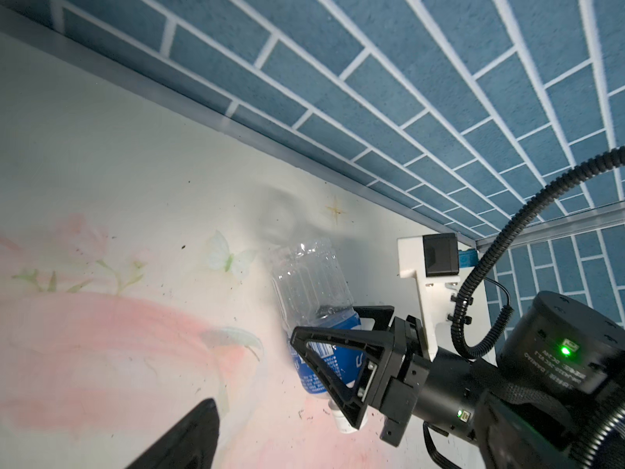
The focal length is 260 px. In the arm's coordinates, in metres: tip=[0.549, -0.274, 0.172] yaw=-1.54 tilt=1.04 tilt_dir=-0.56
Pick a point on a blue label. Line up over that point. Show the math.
Blue label: pixel (344, 358)
Going straight down, the gripper lands at: (201, 380)
Error right in the picture ≈ 0.074 m
Error up in the picture ≈ 0.014 m
Picture right, in the arm's axes = (cos(yaw), sin(yaw)) = (cos(-1.54), sin(-1.54)) = (0.031, -1.000)
Picture up, in the arm's axes = (-sin(yaw), cos(yaw)) = (1.000, 0.031)
Move = error right * picture right + error up * picture up = 0.074 * (0.031, -1.000) + 0.014 * (1.000, 0.031) = (0.016, -0.074) m
Goal = tip + move = (0.549, -0.274) + (0.016, -0.074) = (0.565, -0.348) m
Length of the move = sqrt(0.016^2 + (-0.074)^2) = 0.076 m
Lined up before moving (within 0.02 m)? 0.076 >= 0.02, so no
